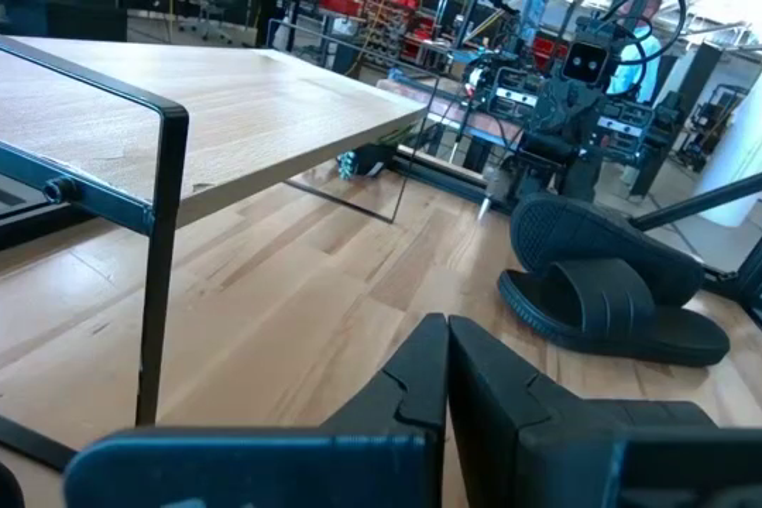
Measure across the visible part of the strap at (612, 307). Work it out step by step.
Real size ≈ 8.9 cm
Edge pixels: (581, 259), (631, 335)
Apparent size = √((631 - 581)² + (335 - 259)²) = 91 px
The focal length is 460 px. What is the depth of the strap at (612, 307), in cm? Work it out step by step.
Distance from the camera = focal length · real size / apparent size = 460 · 8.9 / 91 = 45.0 cm
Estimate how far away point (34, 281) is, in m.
0.298
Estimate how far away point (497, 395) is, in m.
0.066
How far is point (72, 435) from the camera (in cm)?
21.8
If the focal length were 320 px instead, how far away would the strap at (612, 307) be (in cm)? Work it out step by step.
Distance from the camera = focal length · real size / apparent size = 320 · 8.9 / 91 = 31.3 cm
